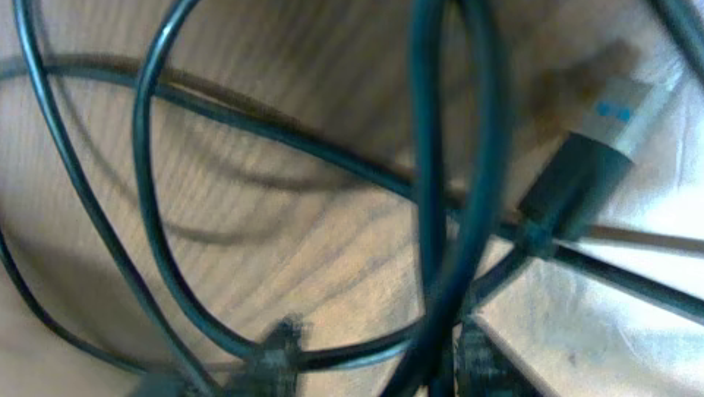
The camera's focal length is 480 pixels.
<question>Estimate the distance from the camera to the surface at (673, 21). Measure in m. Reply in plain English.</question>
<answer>Somewhere near 0.076 metres.</answer>
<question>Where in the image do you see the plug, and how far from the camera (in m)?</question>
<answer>(592, 148), 0.088 metres</answer>
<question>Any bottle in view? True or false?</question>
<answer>False.</answer>
